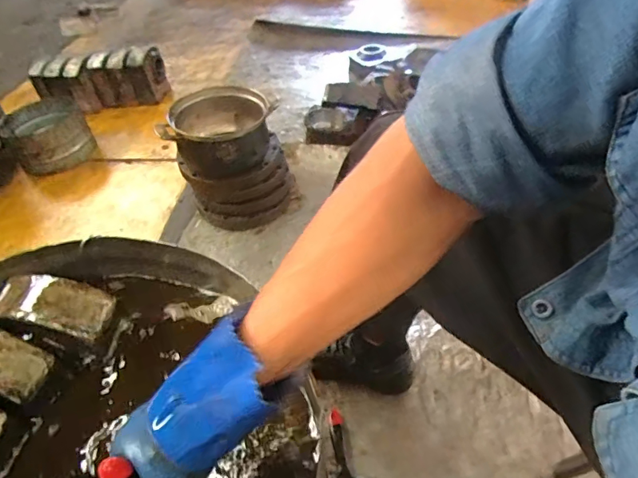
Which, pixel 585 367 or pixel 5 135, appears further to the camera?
pixel 5 135

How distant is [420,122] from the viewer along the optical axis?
0.285m

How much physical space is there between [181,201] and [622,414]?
4.189 feet

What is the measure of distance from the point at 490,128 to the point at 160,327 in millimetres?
485

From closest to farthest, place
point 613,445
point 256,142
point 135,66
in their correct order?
1. point 613,445
2. point 256,142
3. point 135,66

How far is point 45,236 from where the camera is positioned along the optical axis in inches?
54.53

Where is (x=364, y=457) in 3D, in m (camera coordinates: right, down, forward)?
(0.075, 0.364, 0.765)

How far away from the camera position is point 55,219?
1432mm

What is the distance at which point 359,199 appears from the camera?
1.026ft

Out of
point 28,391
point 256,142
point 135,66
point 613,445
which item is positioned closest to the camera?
point 613,445

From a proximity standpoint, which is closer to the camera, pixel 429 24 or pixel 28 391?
pixel 28 391

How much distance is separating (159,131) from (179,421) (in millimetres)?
853

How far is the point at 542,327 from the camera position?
16.46 inches

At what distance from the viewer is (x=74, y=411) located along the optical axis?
0.524 metres

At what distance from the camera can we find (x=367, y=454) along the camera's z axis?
770 millimetres

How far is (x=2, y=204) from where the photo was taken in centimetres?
146.2

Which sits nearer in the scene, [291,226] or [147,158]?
[291,226]

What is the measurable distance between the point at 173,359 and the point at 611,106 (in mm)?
523

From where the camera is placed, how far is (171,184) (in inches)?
57.38

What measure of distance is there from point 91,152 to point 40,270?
116.6 cm

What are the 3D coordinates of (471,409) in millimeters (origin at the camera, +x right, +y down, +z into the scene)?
(272, 305, 828)

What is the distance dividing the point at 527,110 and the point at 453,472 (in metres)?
0.673

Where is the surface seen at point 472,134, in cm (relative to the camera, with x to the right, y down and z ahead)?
(8.8, -6.0, 26.5)
